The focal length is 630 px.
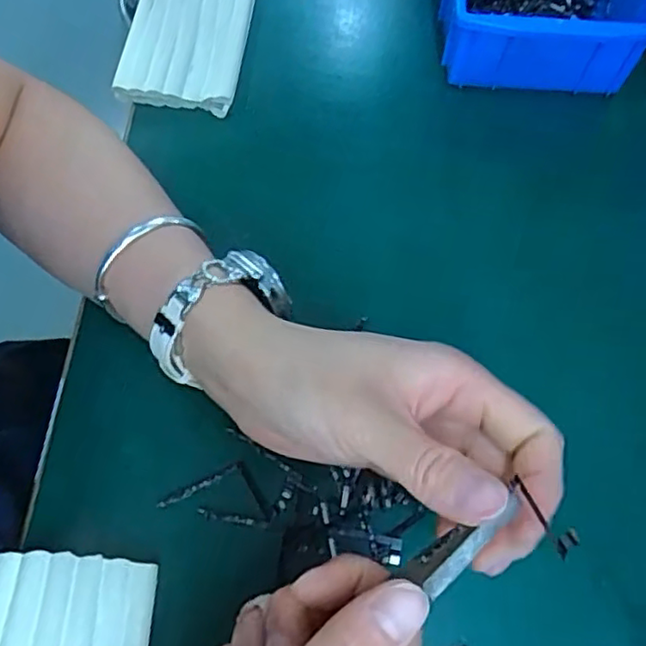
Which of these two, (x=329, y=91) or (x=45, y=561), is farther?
(x=329, y=91)

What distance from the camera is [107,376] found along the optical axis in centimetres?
33.5

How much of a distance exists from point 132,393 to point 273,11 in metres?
0.314

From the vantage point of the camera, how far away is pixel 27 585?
0.277 metres

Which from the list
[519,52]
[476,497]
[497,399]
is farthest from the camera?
[519,52]

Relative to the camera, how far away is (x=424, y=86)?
430 mm

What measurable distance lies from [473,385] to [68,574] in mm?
188

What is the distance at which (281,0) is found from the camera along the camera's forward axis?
473mm

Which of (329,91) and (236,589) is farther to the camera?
(329,91)

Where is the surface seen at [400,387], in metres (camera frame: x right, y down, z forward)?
(0.028, 0.023, 0.231)

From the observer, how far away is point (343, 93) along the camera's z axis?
433 millimetres

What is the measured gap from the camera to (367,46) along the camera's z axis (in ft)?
1.474

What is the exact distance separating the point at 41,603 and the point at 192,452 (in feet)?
0.280

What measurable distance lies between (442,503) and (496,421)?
0.145 feet

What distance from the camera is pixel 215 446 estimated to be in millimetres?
319

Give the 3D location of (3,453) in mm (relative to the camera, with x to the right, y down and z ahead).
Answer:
(-146, 59, 299)

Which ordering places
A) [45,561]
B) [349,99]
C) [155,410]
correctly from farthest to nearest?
[349,99] → [155,410] → [45,561]

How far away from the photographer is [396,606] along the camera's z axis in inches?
7.84

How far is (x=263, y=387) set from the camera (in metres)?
0.246

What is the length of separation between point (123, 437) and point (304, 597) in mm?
141

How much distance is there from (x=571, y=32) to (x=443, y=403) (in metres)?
0.265

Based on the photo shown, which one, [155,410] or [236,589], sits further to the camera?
[155,410]

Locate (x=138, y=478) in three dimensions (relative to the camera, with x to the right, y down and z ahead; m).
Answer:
(-0.088, 0.073, 0.312)
